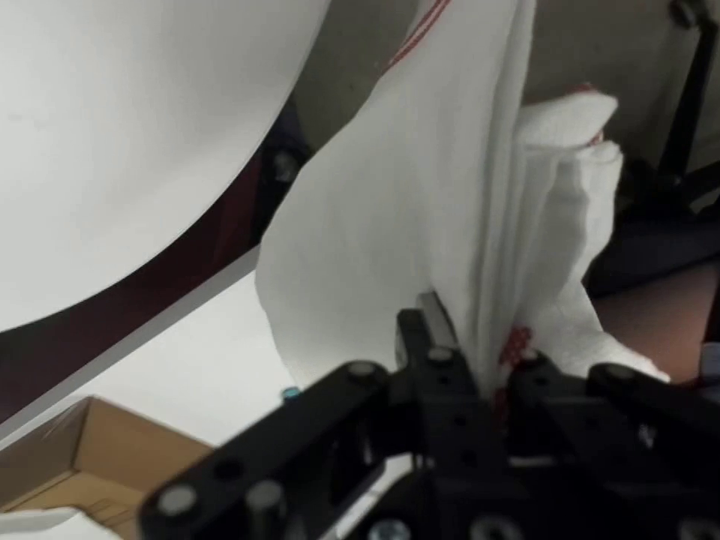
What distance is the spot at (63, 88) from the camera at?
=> 318 millimeters.
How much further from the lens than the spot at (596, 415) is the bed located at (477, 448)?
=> I can't see the bed here.
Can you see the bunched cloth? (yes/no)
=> Yes.
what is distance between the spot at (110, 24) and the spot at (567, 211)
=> 262 millimeters.
